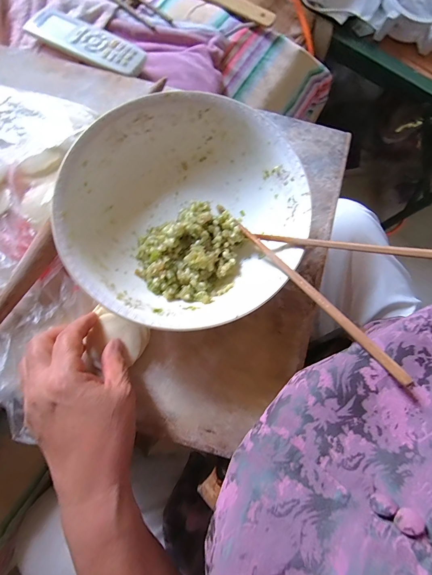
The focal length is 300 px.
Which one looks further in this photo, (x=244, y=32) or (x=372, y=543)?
(x=244, y=32)

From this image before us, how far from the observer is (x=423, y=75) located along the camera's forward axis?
0.57m

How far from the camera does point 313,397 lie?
0.18m

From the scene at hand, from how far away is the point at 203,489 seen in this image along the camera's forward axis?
0.27 meters

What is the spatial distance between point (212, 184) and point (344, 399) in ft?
0.82

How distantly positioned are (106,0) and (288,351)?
0.55 meters

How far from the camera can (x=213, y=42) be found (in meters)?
0.44

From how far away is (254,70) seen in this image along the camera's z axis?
0.46 meters

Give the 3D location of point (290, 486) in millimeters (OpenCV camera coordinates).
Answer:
(42, 113, 168)

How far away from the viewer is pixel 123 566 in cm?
19.1

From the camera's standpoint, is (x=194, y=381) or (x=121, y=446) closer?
(x=121, y=446)

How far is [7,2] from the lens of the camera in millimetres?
410

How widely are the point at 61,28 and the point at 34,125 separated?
7.18 inches

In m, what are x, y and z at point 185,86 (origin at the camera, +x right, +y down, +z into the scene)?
(-0.042, -0.279, 0.412)

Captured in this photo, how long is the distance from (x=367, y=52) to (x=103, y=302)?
0.69 meters

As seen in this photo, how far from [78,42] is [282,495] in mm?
530

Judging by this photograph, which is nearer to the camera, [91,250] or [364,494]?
[364,494]

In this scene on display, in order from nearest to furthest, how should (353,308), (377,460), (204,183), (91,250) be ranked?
1. (377,460)
2. (91,250)
3. (204,183)
4. (353,308)

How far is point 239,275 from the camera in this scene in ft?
0.96

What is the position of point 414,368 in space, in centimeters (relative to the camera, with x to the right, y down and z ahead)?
(12.1, 4.9, 18.2)

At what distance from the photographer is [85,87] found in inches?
14.48

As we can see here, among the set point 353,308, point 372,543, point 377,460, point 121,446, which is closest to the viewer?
point 372,543

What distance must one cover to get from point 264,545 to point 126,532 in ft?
0.34
